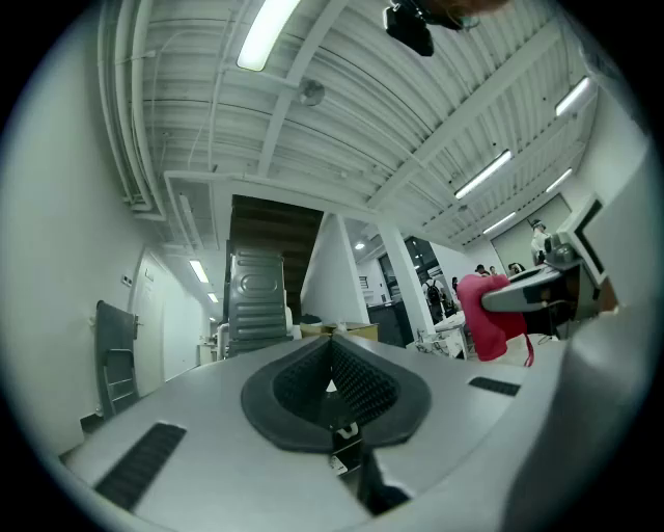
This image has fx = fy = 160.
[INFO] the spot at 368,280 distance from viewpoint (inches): 168
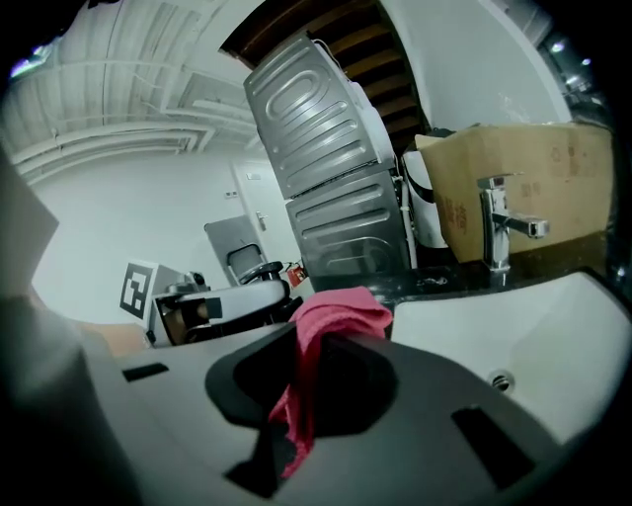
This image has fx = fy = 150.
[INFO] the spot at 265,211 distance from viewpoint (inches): 97
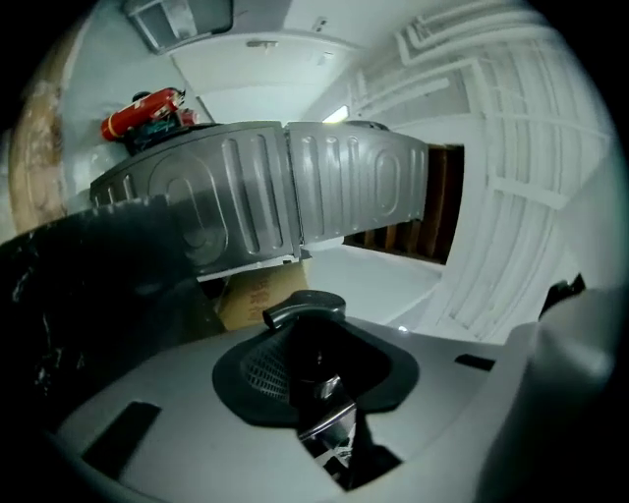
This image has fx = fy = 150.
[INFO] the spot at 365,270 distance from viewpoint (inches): 67
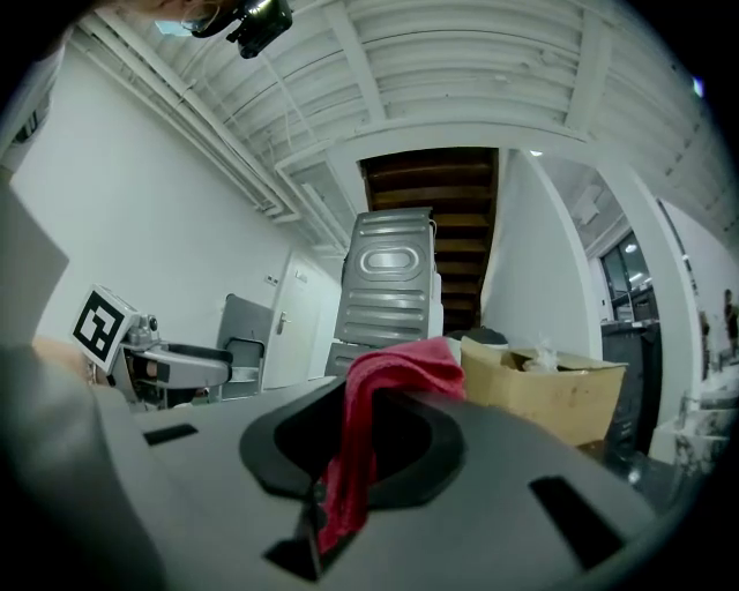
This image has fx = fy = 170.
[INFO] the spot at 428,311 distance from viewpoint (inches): 30
